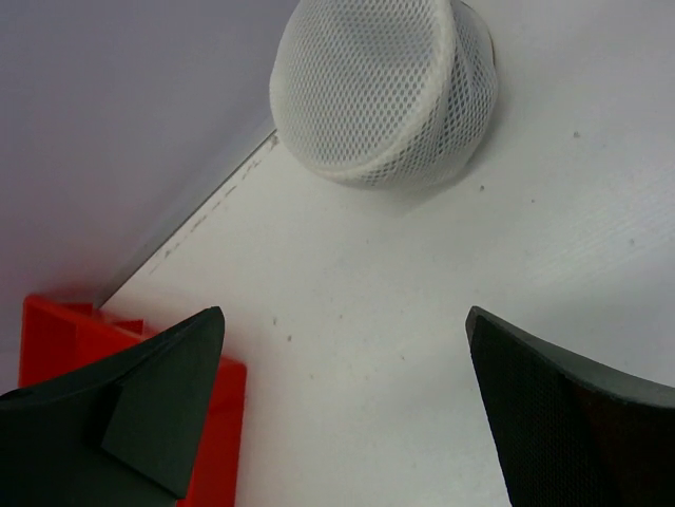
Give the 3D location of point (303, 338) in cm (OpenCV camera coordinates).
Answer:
(-4.5, 8.3, 43.9)

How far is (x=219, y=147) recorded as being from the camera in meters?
0.501

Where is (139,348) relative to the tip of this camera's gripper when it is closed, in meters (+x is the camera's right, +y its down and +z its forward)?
(-0.052, 0.005, -0.043)

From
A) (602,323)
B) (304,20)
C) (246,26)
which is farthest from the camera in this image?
(246,26)

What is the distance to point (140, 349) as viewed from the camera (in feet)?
0.345

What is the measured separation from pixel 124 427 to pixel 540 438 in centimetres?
9.0

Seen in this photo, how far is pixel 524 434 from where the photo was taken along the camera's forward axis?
0.332ft

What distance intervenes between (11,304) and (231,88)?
523 mm

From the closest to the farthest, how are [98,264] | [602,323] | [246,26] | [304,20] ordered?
[602,323] → [304,20] → [246,26] → [98,264]

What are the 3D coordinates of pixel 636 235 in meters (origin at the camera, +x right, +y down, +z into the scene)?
(0.199, -0.017, 0.281)

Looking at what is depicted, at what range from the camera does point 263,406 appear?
46.6 cm

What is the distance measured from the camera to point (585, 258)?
0.976 ft

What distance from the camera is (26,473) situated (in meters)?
0.060

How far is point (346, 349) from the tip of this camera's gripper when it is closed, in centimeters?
26.7

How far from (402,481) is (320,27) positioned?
387 millimetres

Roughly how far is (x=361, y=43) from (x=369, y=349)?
25.9cm

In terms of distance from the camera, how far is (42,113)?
371 millimetres

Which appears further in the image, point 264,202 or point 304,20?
point 264,202

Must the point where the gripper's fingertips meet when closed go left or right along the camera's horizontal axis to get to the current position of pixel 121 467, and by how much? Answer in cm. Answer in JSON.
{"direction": "left", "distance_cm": 4.4}

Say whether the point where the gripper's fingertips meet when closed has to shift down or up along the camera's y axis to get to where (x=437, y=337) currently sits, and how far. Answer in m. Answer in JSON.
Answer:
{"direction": "down", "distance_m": 0.049}

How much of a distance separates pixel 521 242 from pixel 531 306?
0.050 metres

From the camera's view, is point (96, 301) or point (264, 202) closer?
point (264, 202)

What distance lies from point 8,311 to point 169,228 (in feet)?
1.046

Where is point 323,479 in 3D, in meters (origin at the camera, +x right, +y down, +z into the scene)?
(-0.023, 0.221, 0.417)

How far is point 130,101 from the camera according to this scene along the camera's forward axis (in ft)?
1.301

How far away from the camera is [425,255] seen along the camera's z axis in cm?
36.6

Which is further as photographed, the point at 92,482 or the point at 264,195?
the point at 264,195
